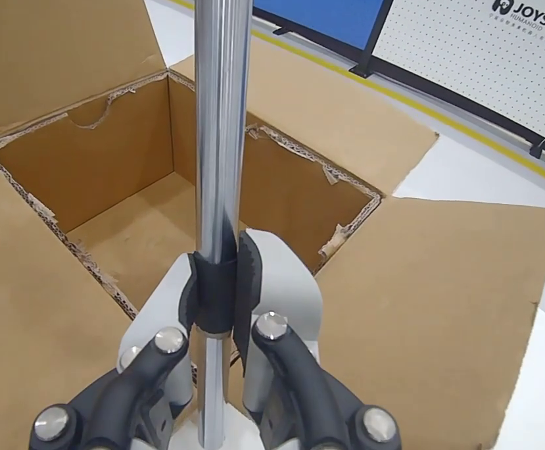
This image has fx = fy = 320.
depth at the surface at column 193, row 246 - 16.1in
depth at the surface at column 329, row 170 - 13.1in
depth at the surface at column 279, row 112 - 14.1in
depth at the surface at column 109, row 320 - 7.0in
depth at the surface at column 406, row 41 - 84.0in
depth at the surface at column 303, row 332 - 3.6in
